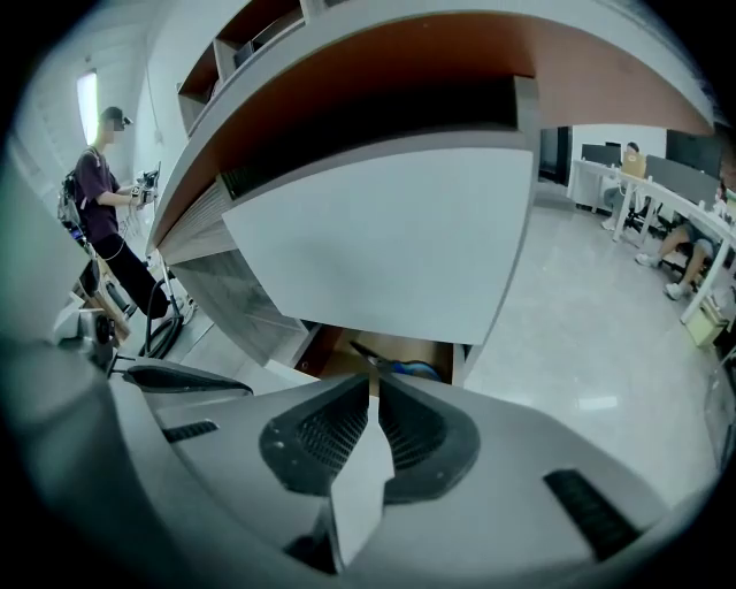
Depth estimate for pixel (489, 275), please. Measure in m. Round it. roughly 0.08 m
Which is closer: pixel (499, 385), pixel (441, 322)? pixel (441, 322)
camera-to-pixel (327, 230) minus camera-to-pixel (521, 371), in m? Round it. roughly -0.34 m
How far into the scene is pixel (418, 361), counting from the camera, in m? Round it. roughly 0.23 m
